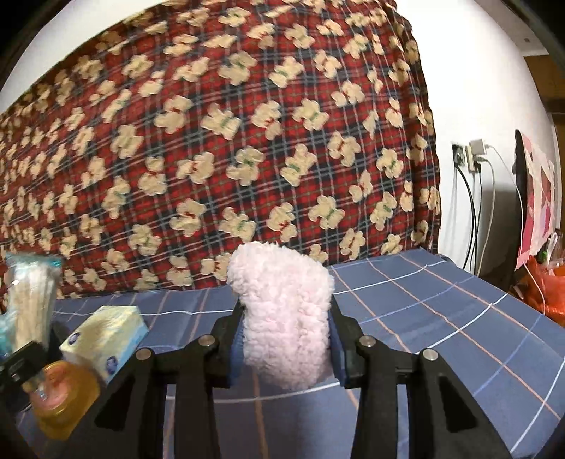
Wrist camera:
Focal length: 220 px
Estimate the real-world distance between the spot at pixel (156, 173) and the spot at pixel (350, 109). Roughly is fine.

420 millimetres

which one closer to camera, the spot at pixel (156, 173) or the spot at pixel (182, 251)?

the spot at pixel (156, 173)

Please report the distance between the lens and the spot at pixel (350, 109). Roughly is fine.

391 millimetres

